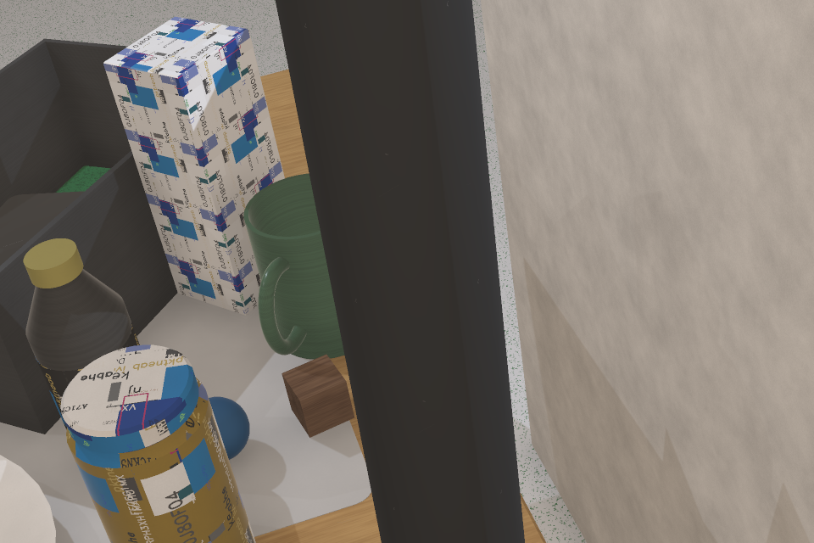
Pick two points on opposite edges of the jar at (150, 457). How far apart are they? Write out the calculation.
Actual size ≈ 7.0 cm
Opposite edges: (83, 480), (220, 435)
Size in the image = √((220 - 83)² + (480 - 435)²) = 144 px
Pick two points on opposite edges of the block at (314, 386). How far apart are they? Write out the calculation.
Actual size ≈ 4.3 cm
Opposite edges: (305, 363), (332, 427)
Size in the image = √((332 - 305)² + (427 - 363)²) = 69 px
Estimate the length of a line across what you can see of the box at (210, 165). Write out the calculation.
Actual size ≈ 9.5 cm
Opposite edges: (144, 187), (275, 144)
Size in the image = √((275 - 144)² + (187 - 144)²) = 138 px
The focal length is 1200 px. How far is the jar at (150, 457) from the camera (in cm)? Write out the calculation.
Depth = focal length × actual size / size in the image = 1200 × 7.0 / 144 = 58.3 cm
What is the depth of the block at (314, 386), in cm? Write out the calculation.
Depth = focal length × actual size / size in the image = 1200 × 4.3 / 69 = 74.8 cm
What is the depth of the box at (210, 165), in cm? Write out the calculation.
Depth = focal length × actual size / size in the image = 1200 × 9.5 / 138 = 82.6 cm
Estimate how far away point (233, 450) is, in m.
0.72
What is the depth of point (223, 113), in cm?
78.6
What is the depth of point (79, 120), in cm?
104.1
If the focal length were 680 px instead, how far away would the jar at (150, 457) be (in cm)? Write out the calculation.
Depth = focal length × actual size / size in the image = 680 × 7.0 / 144 = 33.1 cm
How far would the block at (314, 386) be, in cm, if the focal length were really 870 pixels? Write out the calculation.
Depth = focal length × actual size / size in the image = 870 × 4.3 / 69 = 54.2 cm
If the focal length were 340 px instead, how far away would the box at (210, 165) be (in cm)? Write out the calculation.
Depth = focal length × actual size / size in the image = 340 × 9.5 / 138 = 23.4 cm
